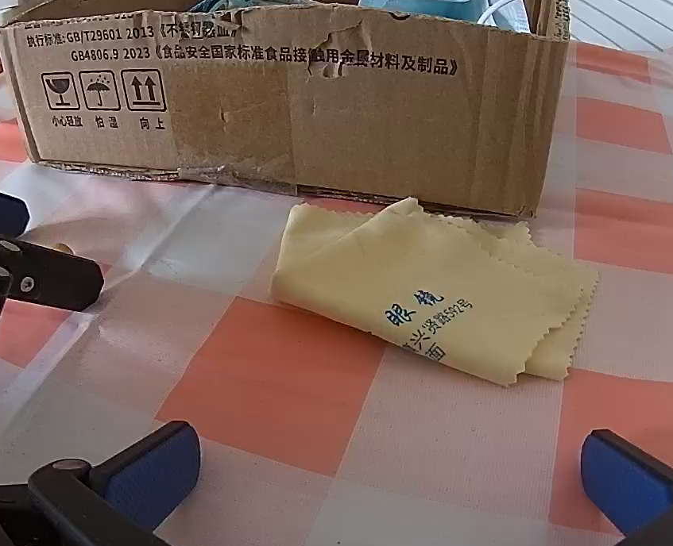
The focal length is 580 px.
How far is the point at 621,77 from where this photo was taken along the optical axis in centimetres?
36.1

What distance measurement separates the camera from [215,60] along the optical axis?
8.52 inches

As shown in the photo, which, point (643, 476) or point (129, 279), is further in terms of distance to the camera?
point (129, 279)

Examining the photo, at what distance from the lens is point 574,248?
0.215 meters

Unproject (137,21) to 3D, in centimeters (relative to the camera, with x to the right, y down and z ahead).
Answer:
(-8.2, -10.1, 21.3)

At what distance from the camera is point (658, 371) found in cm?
16.6

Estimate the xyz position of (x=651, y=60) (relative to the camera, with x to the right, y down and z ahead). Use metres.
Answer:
(0.243, -0.171, 0.396)

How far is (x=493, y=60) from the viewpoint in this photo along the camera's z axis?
187 millimetres

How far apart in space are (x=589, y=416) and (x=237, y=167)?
0.554 ft

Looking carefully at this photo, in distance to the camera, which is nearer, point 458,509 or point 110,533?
point 110,533

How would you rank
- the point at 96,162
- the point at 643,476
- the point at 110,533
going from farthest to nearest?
1. the point at 96,162
2. the point at 643,476
3. the point at 110,533

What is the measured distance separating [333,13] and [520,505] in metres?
0.166

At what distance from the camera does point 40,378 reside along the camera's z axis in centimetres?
17.4

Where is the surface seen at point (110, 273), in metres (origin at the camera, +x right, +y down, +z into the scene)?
(-0.086, 0.000, 0.214)

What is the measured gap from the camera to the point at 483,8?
1.010 feet

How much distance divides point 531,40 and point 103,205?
190mm

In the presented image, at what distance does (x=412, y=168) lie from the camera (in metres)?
0.223

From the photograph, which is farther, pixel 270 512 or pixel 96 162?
pixel 96 162

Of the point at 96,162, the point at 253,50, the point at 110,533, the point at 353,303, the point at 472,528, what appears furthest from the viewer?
the point at 96,162

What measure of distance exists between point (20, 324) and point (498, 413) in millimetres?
166

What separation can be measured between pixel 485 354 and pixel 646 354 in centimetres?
5.6

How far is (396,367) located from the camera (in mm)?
177

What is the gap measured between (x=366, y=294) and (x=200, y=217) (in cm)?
8.9
